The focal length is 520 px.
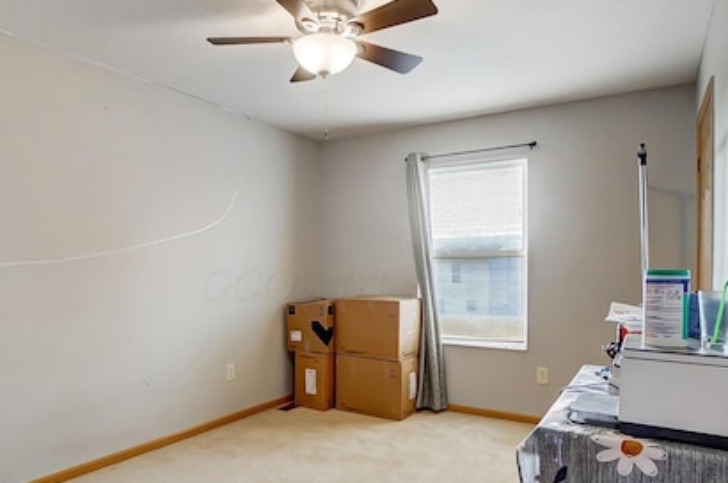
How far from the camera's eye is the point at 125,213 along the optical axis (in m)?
3.07

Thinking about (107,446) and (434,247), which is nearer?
(107,446)

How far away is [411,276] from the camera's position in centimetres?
440

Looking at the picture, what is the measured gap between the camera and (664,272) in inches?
56.6

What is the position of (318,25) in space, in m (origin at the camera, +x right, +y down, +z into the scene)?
(-0.21, -0.93, 2.35)

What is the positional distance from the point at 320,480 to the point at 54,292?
177 centimetres

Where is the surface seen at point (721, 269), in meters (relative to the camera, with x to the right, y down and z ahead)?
(1.35, 0.12, 2.12)

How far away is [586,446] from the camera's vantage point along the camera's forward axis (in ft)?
4.39

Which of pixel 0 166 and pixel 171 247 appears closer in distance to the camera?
pixel 0 166

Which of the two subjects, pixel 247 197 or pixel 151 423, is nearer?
pixel 151 423

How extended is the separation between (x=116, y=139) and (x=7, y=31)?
29.3 inches

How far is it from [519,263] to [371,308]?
3.77 ft

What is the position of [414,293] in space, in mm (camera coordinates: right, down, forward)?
(406, 450, 4382)

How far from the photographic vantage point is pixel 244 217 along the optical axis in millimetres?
3980

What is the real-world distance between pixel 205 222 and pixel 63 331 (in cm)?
124

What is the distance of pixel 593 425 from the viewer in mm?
1424

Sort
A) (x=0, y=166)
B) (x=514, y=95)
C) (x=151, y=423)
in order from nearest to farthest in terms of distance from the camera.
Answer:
(x=0, y=166), (x=151, y=423), (x=514, y=95)

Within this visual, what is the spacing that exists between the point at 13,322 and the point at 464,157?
10.7 ft

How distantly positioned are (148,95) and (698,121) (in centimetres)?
318

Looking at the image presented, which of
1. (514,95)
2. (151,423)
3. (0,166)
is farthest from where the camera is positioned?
(514,95)

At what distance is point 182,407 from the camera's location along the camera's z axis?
335 centimetres

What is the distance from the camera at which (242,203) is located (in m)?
3.98

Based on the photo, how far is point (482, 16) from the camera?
2593 mm
